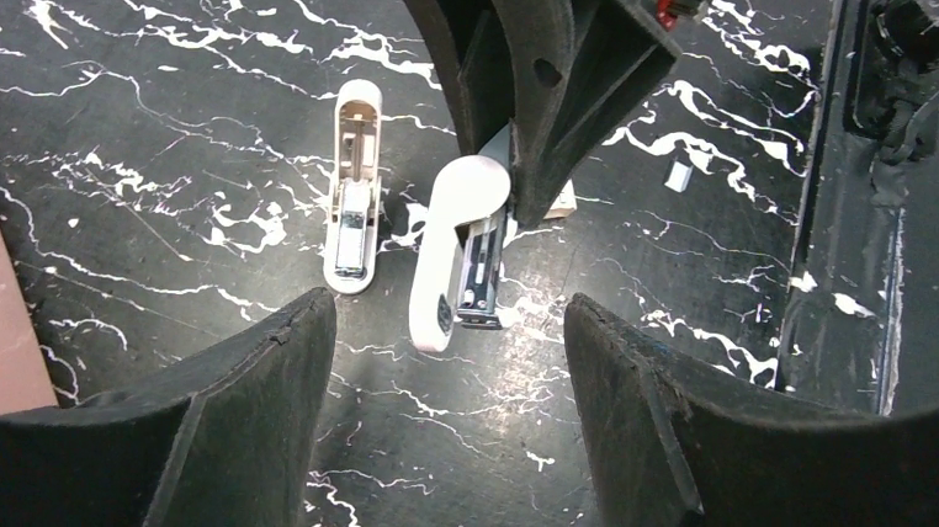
Q1. 50 millimetres of clearance, enough for the stapler at (355,189)? (Y/N)
A1. Y

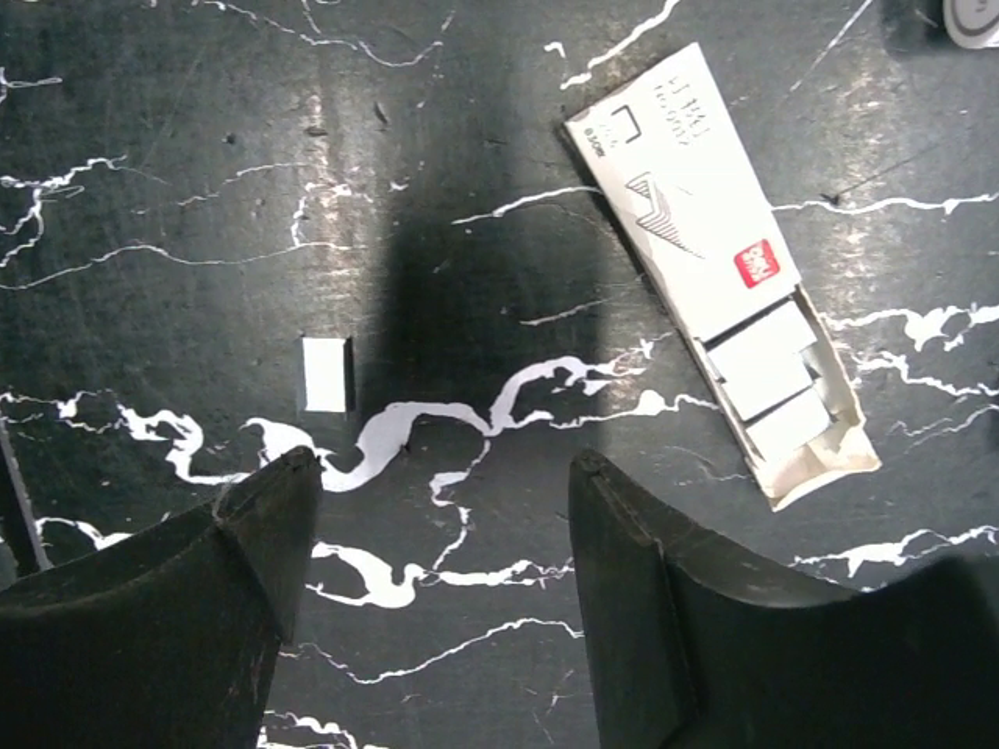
Q2. 39 millimetres of clearance, enough for the small white staple box at (656,139)? (Y/N)
A2. Y

